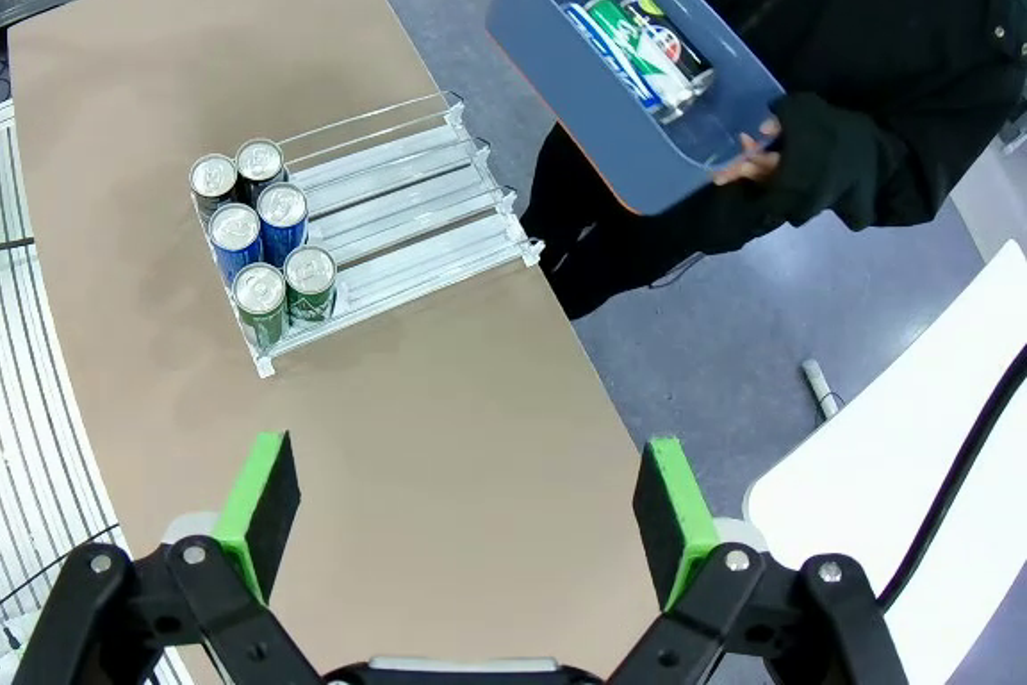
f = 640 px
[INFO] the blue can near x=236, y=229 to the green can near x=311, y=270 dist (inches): 3
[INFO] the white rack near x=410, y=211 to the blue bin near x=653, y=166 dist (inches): 13
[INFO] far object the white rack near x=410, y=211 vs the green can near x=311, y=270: white rack
